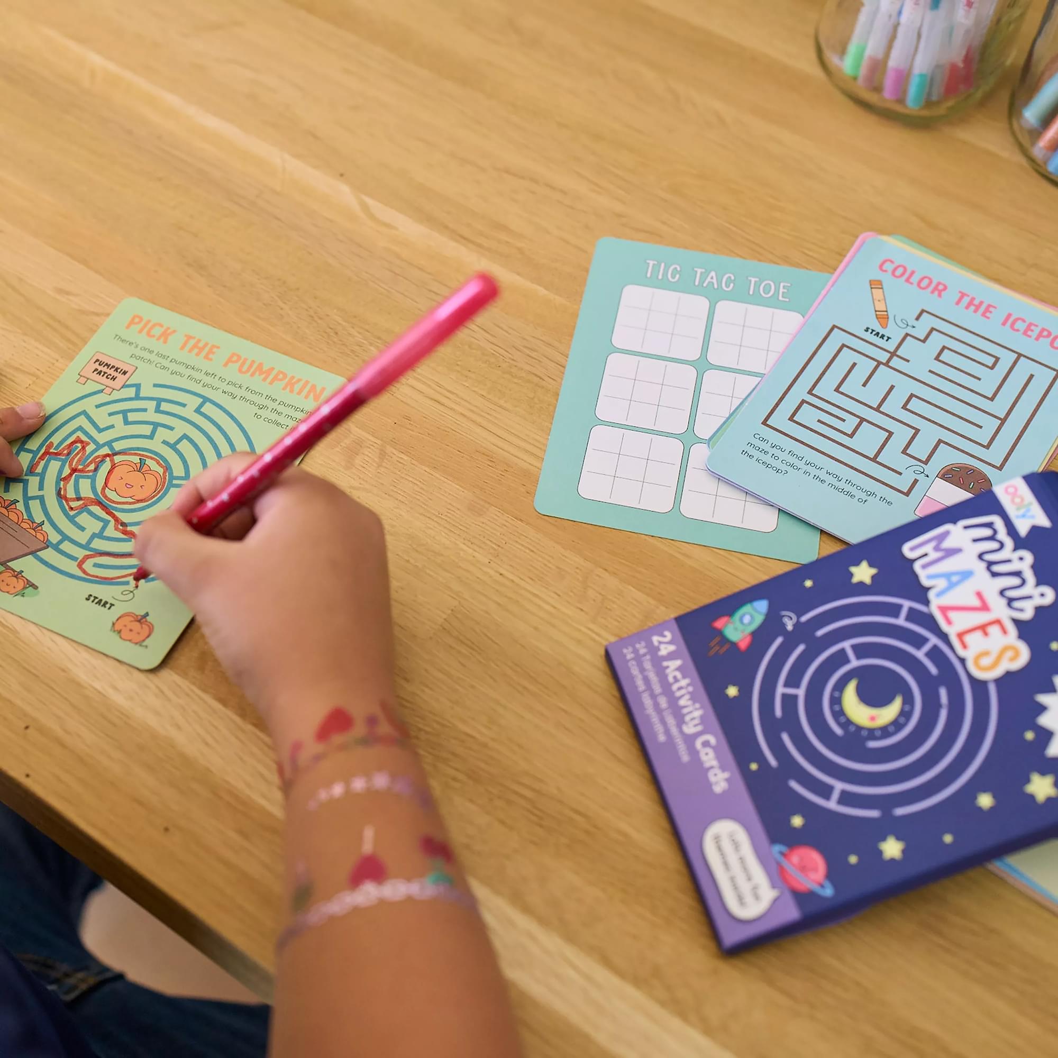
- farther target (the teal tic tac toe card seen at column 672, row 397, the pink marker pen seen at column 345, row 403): The teal tic tac toe card.
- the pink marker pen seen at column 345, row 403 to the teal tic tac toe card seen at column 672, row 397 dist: 0.15 metres.
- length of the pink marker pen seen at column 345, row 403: 0.14 metres.
